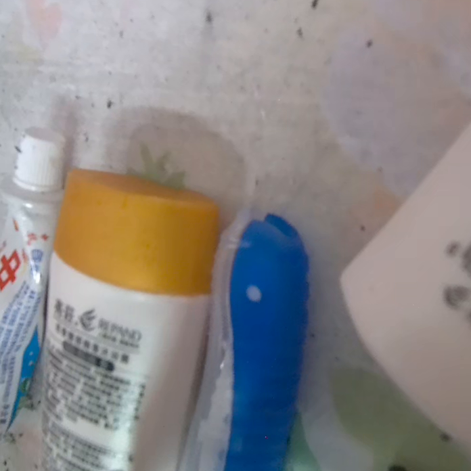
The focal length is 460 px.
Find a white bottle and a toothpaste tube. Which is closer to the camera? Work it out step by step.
White bottle: at (137, 238), depth ≈ 9.8 cm
Toothpaste tube: at (1, 354), depth ≈ 13.6 cm
Compare the depths: 9.8 < 13.6
Closer to the camera: white bottle
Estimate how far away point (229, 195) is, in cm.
10.8
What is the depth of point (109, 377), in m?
0.103
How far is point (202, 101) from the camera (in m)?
0.108
